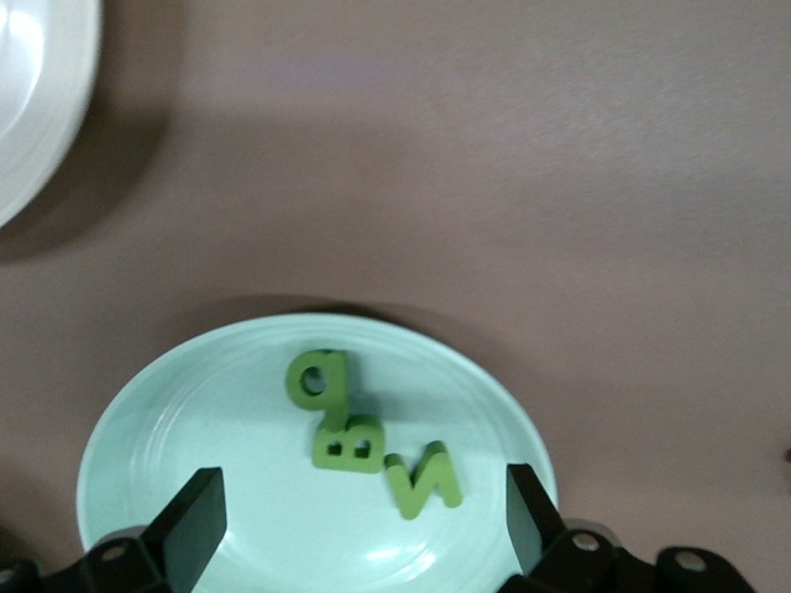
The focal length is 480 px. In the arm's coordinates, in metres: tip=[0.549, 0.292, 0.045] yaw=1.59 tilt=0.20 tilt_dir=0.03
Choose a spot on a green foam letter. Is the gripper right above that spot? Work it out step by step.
Green foam letter: pixel (355, 450)
Going straight down, the gripper lands at: (371, 404)
Gap right in the image ≈ -0.007 m
Gap up in the image ≈ -0.019 m
Image right, in the arm's axes = (cos(yaw), sin(yaw)) = (cos(1.59), sin(1.59)) = (-0.019, 1.000)
Image up, in the arm's axes = (-sin(yaw), cos(yaw)) = (-1.000, -0.019)
Move = gap right * image right + gap up * image up = -0.007 * (-0.019, 1.000) + (-0.019) * (-1.000, -0.019) = (0.019, -0.007) m
Goal = tip + move = (0.549, 0.292) + (0.019, -0.007) = (0.568, 0.285) m
Length of the move = sqrt(0.019^2 + (-0.007)^2) = 0.02025 m
Lined up (within 0.02 m)? 0.02025 >= 0.02, so no
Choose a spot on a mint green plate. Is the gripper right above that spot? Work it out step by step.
Mint green plate: pixel (312, 530)
Going straight down, the gripper lands at: (371, 404)
Gap right in the image ≈ -0.030 m
Gap up in the image ≈ -0.069 m
Image right, in the arm's axes = (cos(yaw), sin(yaw)) = (cos(1.59), sin(1.59)) = (-0.019, 1.000)
Image up, in the arm's axes = (-sin(yaw), cos(yaw)) = (-1.000, -0.019)
Move = gap right * image right + gap up * image up = -0.030 * (-0.019, 1.000) + (-0.069) * (-1.000, -0.019) = (0.070, -0.029) m
Goal = tip + move = (0.549, 0.292) + (0.070, -0.029) = (0.619, 0.263) m
Length of the move = sqrt(0.070^2 + (-0.029)^2) = 0.076 m
Lined up (within 0.02 m)? 0.076 >= 0.02, so no
